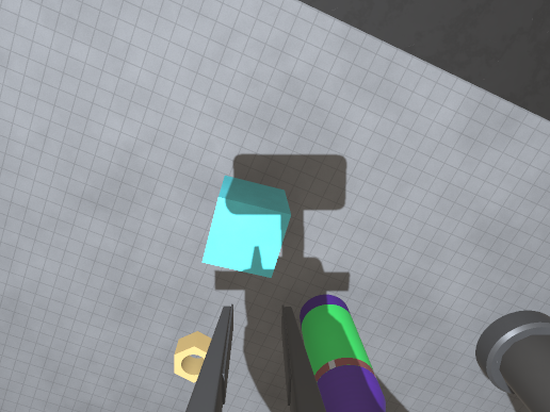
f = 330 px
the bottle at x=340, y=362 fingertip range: 18.0 cm
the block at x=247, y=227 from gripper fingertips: 13.5 cm
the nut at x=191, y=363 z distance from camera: 34.2 cm
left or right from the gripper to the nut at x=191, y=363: Left
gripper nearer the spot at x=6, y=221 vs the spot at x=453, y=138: The spot at x=453, y=138
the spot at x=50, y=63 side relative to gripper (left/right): Left
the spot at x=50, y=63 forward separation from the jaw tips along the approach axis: 18.3 cm
